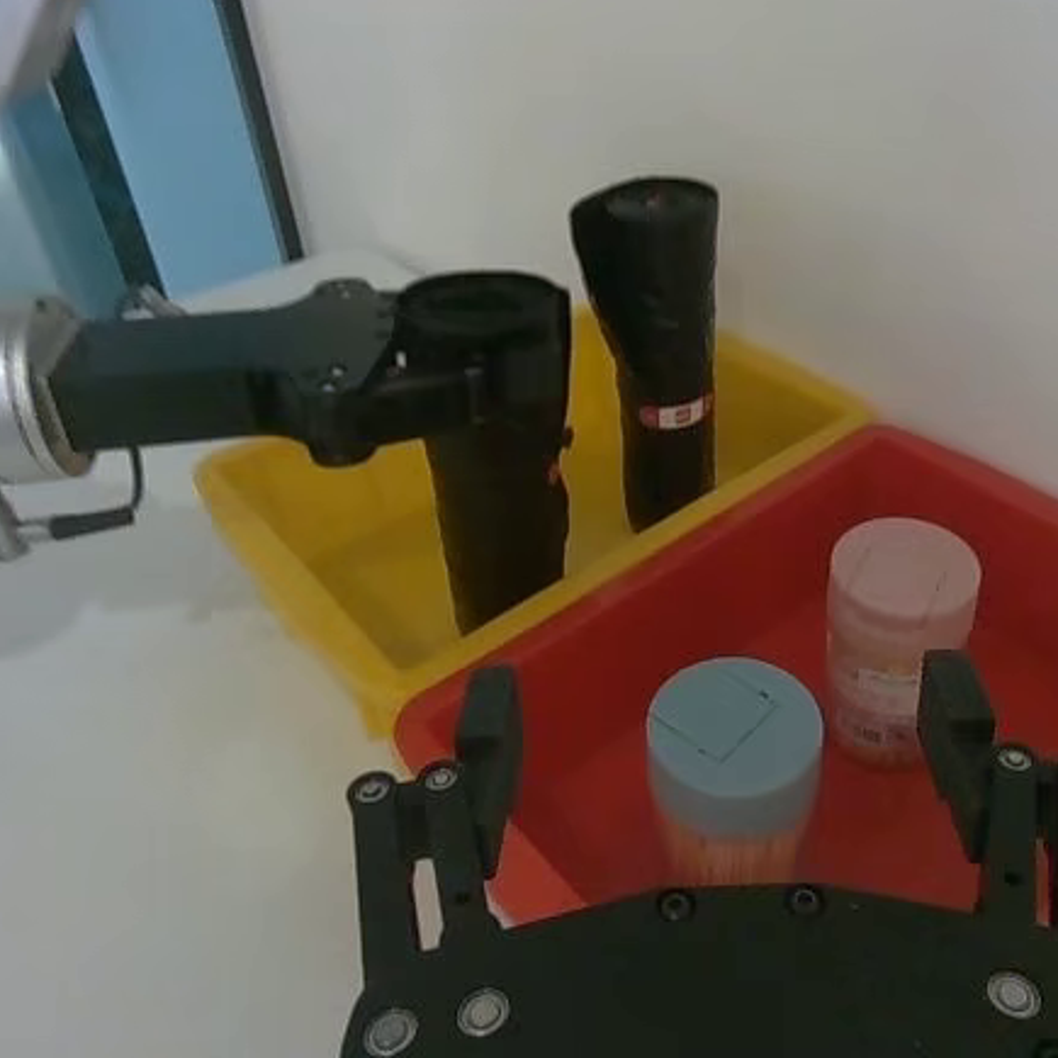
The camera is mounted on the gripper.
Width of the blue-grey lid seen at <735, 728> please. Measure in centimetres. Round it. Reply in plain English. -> Probably around 5 centimeters.
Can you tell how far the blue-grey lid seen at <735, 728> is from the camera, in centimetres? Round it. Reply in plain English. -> Somewhere near 26 centimeters.
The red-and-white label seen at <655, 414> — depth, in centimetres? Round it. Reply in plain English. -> It's 40 centimeters away.
